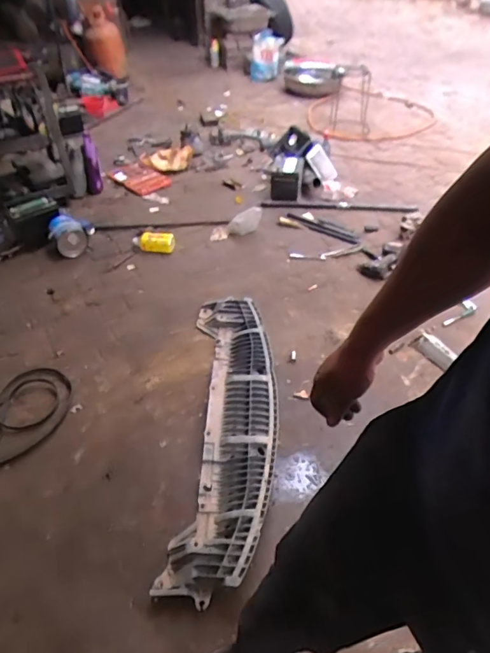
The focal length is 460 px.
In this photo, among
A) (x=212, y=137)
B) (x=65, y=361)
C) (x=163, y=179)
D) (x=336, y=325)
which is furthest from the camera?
(x=212, y=137)

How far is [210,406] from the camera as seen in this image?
1521 millimetres

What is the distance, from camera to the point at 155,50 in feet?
7.602

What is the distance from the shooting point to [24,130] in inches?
70.61

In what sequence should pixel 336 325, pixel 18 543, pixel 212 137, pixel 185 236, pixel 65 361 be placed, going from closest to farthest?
pixel 18 543 < pixel 65 361 < pixel 336 325 < pixel 185 236 < pixel 212 137

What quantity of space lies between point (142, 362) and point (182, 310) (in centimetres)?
27.9

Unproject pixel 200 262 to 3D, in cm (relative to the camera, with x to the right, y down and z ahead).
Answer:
(-18.9, -26.9, 194.9)

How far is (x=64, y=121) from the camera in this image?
213.9cm

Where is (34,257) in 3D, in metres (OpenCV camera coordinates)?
(-0.842, -0.276, 1.856)

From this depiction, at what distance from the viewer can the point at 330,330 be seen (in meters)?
1.788

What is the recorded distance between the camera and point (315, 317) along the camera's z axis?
1.831 metres

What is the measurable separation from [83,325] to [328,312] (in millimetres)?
946

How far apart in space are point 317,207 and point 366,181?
1.682 feet

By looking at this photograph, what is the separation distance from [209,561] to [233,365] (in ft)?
2.108

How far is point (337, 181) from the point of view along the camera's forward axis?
8.304 feet

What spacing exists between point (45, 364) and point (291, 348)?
868 millimetres

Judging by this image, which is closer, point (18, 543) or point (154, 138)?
point (18, 543)

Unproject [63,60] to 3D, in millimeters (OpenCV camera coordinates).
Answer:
(-777, -1143, 1991)

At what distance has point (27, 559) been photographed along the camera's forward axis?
45.49 inches

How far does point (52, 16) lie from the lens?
1997 millimetres

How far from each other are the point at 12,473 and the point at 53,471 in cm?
10.9

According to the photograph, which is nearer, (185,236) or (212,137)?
(185,236)

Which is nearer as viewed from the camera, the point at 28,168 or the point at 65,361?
the point at 65,361
